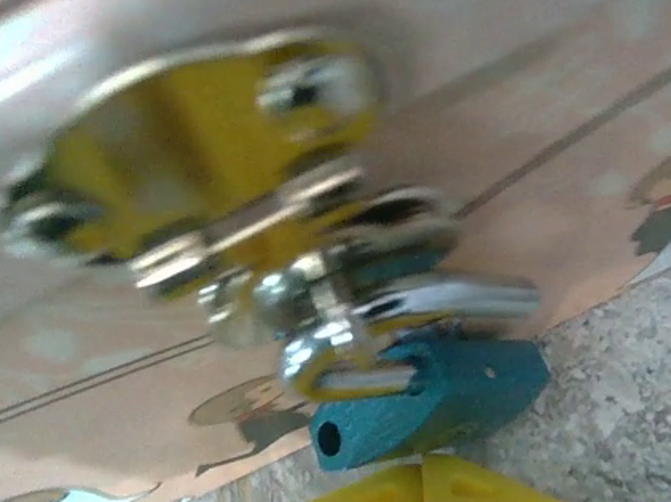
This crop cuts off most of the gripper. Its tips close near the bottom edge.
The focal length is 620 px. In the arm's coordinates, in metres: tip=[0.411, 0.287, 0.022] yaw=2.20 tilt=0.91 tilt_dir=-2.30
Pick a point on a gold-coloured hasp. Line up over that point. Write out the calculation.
Gold-coloured hasp: pixel (206, 147)
Going straight down, the gripper lands at: (421, 494)
Error right in the picture ≈ 0.001 m
Error up in the picture ≈ 0.019 m
Picture right, in the arm's axes = (cos(yaw), sin(yaw)) = (cos(2.20), sin(2.20)) = (-0.589, 0.808)
Picture up, in the arm's axes = (-sin(yaw), cos(yaw)) = (-0.808, -0.589)
Move = error right × picture right + error up × picture up = 0.001 × (-0.589, 0.808) + 0.019 × (-0.808, -0.589) = (-0.016, -0.010) m
Target = tip + move = (0.411, 0.287) + (-0.016, -0.010) = (0.395, 0.277) m
Distance to move = √((-0.016)² + (-0.010)²) = 0.019 m
Already lined up (within 0.02 m)? 0.019 < 0.02, so yes
